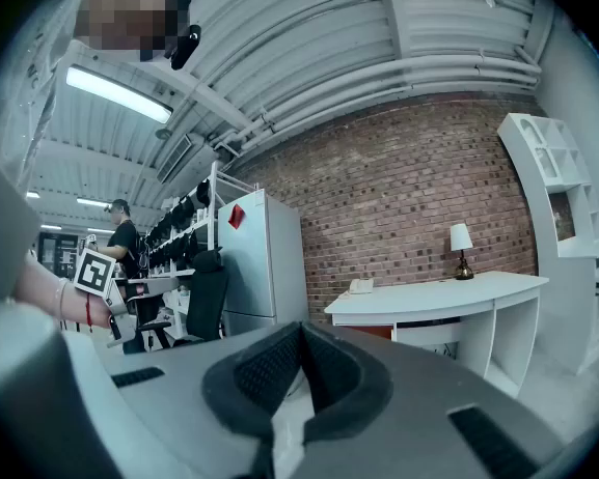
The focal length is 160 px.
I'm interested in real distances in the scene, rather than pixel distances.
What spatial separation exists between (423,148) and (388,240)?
89.1 cm

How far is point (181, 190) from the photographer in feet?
8.029

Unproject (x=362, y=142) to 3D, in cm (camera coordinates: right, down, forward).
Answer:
(60.7, -94.4, 133.0)

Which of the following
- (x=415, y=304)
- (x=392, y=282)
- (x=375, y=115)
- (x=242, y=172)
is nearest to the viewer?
(x=415, y=304)

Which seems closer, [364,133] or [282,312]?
[282,312]

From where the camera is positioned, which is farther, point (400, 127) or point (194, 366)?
point (400, 127)

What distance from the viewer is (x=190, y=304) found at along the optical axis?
1.000 metres

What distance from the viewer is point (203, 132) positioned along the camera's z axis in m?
1.749

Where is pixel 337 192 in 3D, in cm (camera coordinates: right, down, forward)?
(35.3, -43.9, 140.3)

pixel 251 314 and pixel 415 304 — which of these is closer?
pixel 415 304

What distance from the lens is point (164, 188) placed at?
91.37 inches

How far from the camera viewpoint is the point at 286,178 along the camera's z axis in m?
1.701

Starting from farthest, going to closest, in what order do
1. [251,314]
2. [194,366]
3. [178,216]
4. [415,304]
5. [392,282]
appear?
[178,216]
[392,282]
[251,314]
[415,304]
[194,366]

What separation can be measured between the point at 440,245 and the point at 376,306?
0.802m

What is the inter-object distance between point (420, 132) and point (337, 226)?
1.208m

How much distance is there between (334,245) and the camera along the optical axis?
4.481ft

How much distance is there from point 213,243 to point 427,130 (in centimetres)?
214.2

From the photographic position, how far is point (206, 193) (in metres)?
1.201

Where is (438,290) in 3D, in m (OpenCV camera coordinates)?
(0.797, 0.288, 0.696)

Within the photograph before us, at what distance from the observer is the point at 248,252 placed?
1.012 metres

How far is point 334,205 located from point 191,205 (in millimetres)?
1460

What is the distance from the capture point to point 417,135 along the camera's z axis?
3.553 feet

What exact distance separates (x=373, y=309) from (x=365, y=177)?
1113mm
